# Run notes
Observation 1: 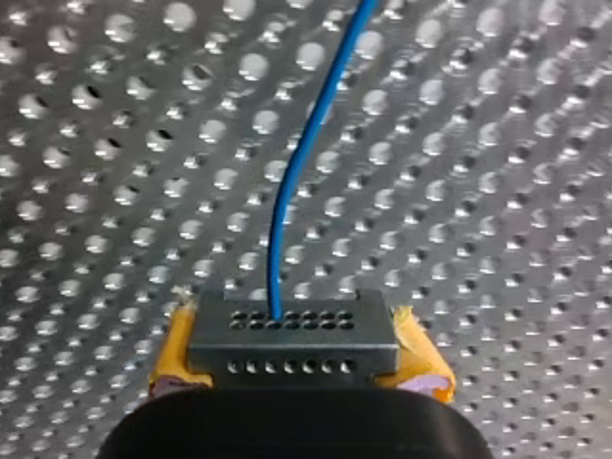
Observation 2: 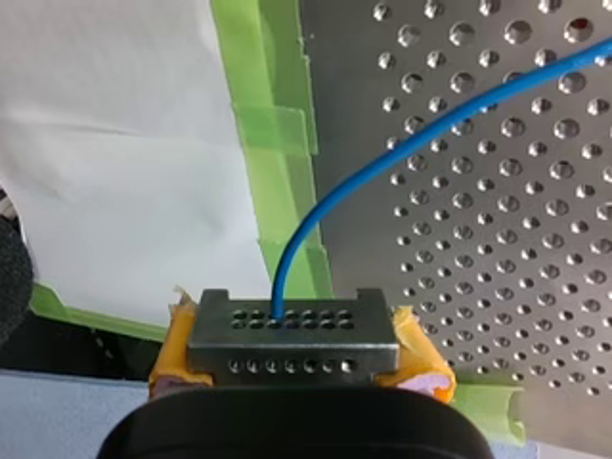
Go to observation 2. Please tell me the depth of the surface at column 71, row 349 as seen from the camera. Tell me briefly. It's 86.4 cm away.
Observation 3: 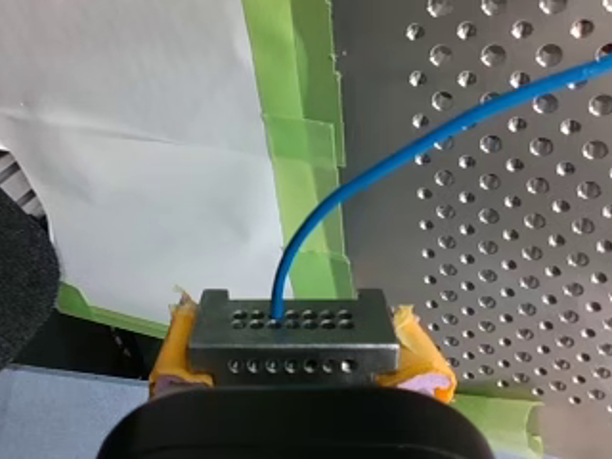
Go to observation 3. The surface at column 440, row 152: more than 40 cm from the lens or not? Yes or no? no
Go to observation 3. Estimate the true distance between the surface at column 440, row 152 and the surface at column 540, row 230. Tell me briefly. They're about 6.0 cm apart.
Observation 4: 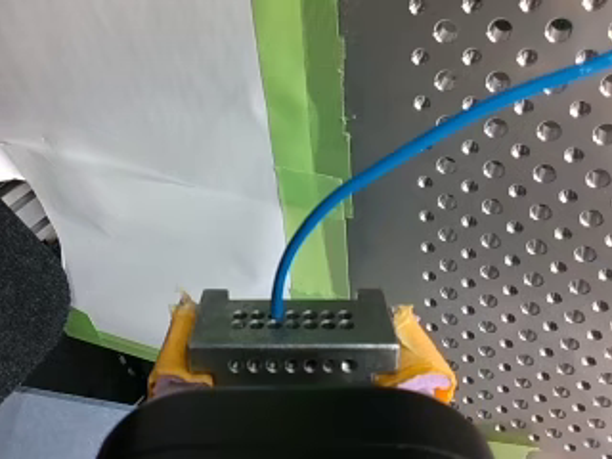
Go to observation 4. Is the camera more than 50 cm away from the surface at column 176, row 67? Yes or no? no
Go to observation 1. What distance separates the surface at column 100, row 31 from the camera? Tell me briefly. Around 19.1 cm.
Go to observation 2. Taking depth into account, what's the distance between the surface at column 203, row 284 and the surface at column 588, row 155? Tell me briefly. Best guess: 25.9 cm.
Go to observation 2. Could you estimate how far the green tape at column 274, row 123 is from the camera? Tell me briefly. Roughly 28.7 cm from the viewpoint.
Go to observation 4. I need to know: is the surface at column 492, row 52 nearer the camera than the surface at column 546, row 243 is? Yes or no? yes
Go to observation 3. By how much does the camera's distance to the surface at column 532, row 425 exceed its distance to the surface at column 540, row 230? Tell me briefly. It's 8.9 cm farther away.
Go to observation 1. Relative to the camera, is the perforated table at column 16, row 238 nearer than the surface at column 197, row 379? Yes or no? no
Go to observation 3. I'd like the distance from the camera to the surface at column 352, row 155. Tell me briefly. Approximately 28.9 cm.
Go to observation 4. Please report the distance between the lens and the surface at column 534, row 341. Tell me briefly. It's roughly 30.7 cm from the lens.
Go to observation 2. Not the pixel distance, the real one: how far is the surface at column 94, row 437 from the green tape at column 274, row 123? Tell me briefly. That's roughly 37.7 cm.
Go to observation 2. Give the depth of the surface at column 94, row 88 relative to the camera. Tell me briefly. It's about 33.2 cm away.
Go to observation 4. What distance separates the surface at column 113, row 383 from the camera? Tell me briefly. The surface at column 113, row 383 sits about 91.8 cm away.
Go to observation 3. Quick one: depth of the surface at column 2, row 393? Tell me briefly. The depth is 54.4 cm.
